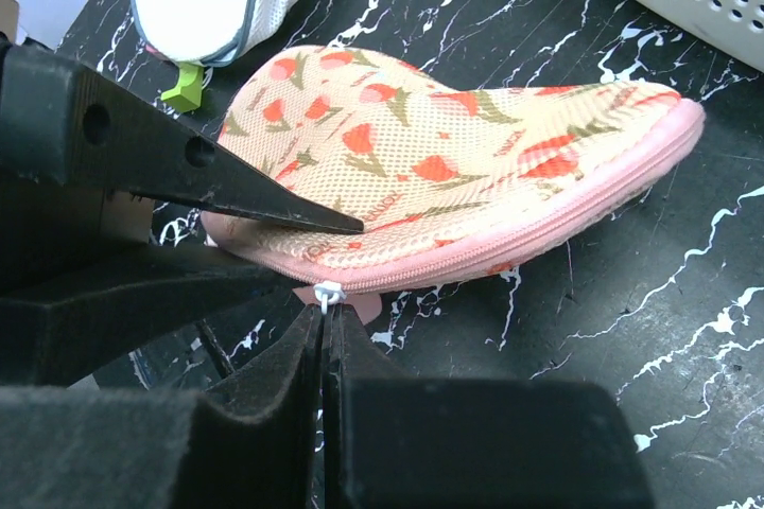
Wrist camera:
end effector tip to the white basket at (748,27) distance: 23.2 centimetres
